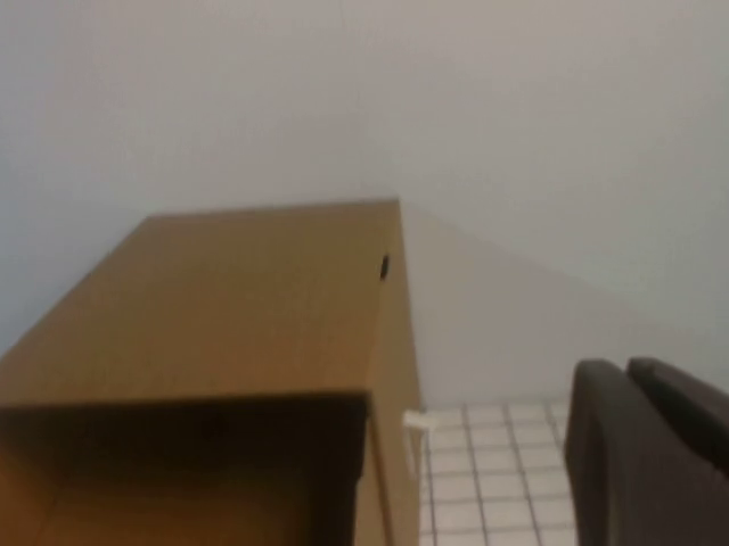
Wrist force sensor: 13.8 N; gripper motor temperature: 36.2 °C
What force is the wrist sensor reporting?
13.8 N

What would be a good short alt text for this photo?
Brown open-fronted box against a pale wall

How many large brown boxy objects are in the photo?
There is one large brown boxy object.

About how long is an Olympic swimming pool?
50 metres

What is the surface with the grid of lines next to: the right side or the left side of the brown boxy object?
The right side

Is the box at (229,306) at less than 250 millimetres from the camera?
no

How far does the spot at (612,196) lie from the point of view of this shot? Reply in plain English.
It's 669 millimetres away.

